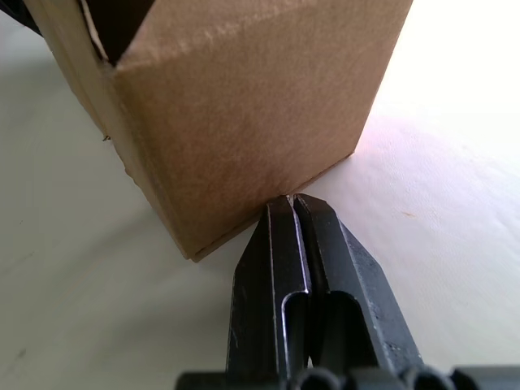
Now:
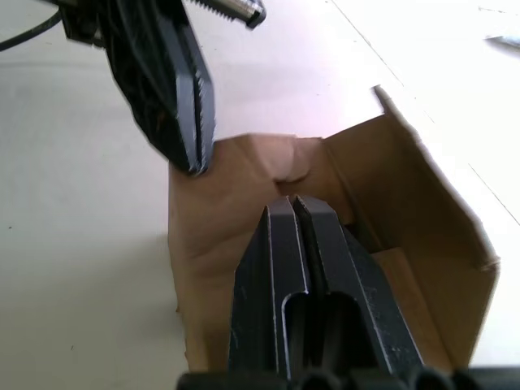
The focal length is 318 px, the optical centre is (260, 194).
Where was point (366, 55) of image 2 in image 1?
out of view
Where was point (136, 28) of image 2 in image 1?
out of view
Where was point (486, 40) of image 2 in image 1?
out of view
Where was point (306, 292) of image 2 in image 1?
on the gripper
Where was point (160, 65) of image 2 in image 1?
out of view
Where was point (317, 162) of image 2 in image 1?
out of view
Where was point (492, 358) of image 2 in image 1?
[482, 63]
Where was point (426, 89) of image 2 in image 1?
out of view
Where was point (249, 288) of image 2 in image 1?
on the gripper
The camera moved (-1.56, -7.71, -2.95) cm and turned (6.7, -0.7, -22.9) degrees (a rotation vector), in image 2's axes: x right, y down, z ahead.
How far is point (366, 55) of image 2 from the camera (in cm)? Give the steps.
In image 1: out of view, so can't triangulate
Estimated depth ≈ 32.9 cm
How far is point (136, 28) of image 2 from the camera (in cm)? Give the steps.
In image 1: out of view, so can't triangulate
Estimated depth ≈ 10.2 cm
